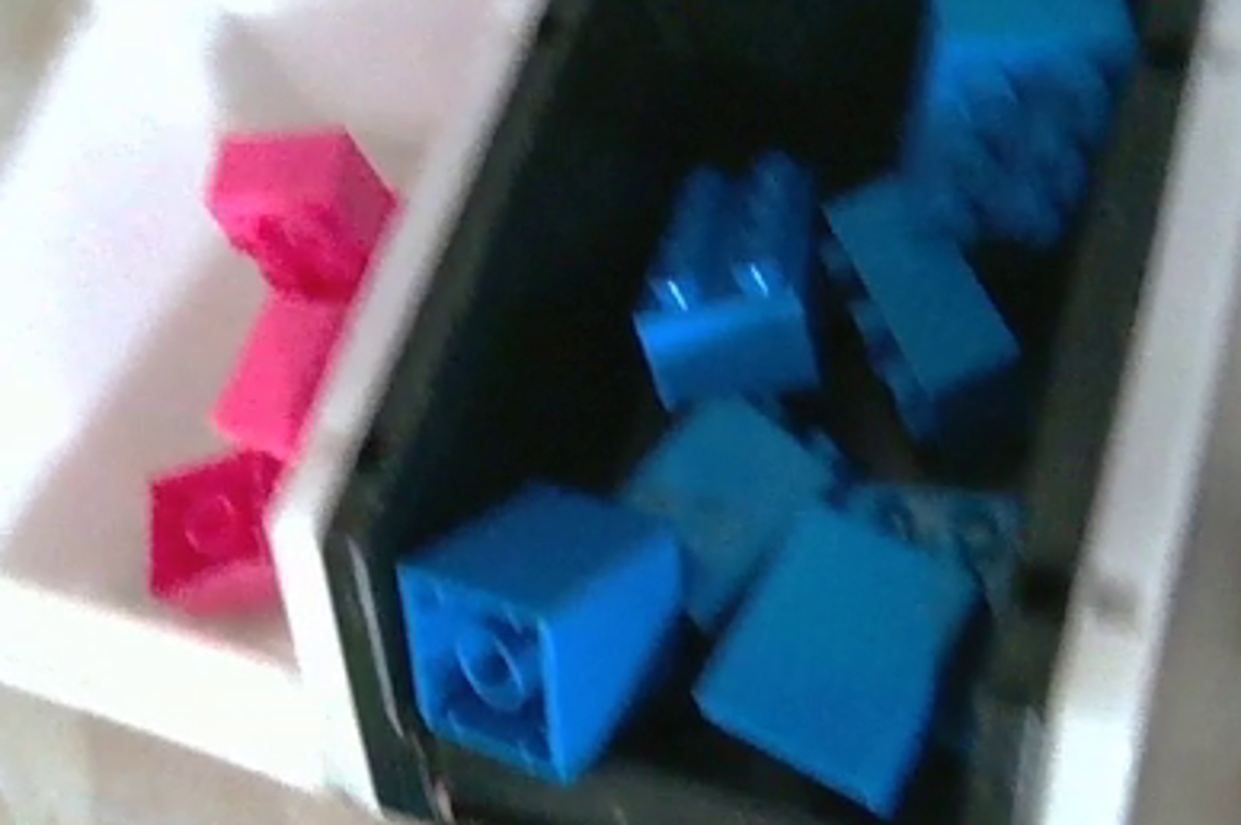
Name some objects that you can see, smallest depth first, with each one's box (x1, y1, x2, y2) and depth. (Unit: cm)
1. blue toy brick: [694, 508, 979, 815], 19.6 cm
2. blue toy brick: [397, 483, 684, 783], 20.0 cm
3. blue toy brick: [844, 483, 1024, 608], 22.9 cm
4. blue toy brick: [636, 153, 819, 409], 23.4 cm
5. blue toy brick: [822, 176, 1020, 441], 23.5 cm
6. blue toy brick: [620, 400, 838, 630], 24.0 cm
7. pink toy brick: [211, 291, 349, 464], 25.5 cm
8. pink toy brick: [205, 131, 397, 301], 27.6 cm
9. pink toy brick: [150, 451, 281, 614], 28.8 cm

